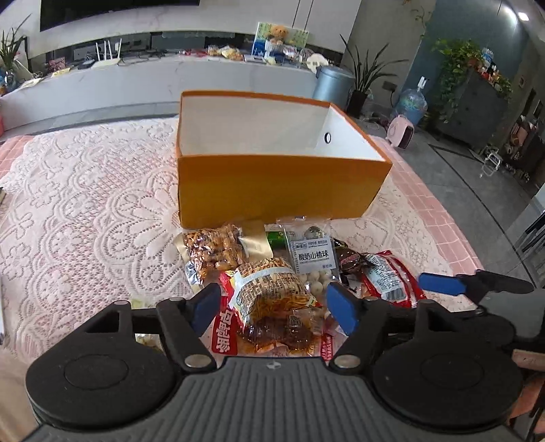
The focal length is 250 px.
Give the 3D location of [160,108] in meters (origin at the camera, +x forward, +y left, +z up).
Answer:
(1.402, 0.730, 0.767)

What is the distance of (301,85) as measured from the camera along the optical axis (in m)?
1.61

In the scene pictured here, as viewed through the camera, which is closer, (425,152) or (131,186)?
(131,186)

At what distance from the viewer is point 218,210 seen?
316mm

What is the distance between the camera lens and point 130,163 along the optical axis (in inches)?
15.51

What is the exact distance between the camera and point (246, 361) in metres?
0.06

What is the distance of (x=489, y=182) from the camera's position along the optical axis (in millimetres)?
2040

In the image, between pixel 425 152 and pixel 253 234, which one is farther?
pixel 425 152

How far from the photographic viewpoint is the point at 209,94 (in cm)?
38.8

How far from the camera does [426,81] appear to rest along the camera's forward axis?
5.978 ft

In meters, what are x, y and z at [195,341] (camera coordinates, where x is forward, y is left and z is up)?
(0.071, 0.024, -0.036)

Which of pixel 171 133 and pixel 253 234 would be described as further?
pixel 171 133

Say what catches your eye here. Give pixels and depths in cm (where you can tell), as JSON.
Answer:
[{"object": "red packet", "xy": [391, 275], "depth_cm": 30.4}, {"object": "nut bag", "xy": [213, 249], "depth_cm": 28.5}, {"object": "empty orange box", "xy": [273, 183], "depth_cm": 30.5}, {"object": "noodle-snack bag", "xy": [273, 288], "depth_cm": 23.1}, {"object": "white lace cloth", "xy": [86, 210]}]

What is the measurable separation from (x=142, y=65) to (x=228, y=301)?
1.65m

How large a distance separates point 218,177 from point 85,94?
5.640ft

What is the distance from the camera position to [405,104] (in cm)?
201.6

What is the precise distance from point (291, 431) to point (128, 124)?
0.62 meters

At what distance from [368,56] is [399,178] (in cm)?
189.9
